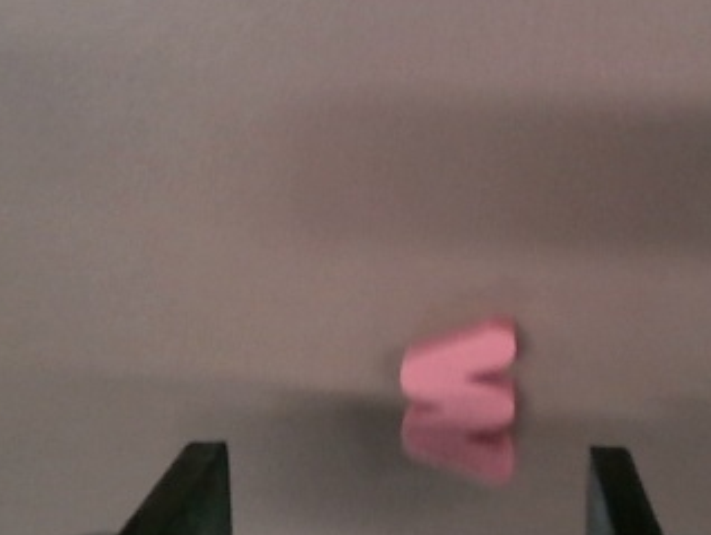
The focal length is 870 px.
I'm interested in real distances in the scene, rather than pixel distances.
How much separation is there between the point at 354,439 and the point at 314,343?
24 mm

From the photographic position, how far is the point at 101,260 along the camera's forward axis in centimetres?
19.2

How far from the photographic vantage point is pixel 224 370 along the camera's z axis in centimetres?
19.7

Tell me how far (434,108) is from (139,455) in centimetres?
10.3

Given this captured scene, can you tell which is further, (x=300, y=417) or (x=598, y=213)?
(x=300, y=417)

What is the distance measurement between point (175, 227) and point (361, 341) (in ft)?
0.150

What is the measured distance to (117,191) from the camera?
0.612ft

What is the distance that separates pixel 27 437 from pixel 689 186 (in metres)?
0.155

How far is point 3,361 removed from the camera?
0.204 metres

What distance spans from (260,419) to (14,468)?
58 mm

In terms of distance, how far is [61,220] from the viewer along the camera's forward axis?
0.190 metres

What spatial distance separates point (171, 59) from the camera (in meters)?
0.175

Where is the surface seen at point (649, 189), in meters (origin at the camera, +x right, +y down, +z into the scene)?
(0.060, -0.016, 0.170)

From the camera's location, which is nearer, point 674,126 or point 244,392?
point 674,126

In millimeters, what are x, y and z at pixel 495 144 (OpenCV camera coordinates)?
(28, -25, 171)

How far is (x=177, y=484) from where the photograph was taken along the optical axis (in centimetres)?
14.7

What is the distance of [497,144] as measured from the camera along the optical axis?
17.1 cm

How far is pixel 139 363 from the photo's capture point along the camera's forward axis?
19.9cm

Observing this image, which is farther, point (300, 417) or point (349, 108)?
point (300, 417)

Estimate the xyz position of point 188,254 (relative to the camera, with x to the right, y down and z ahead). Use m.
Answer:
(-0.034, -0.003, 0.189)

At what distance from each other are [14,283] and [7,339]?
13 mm
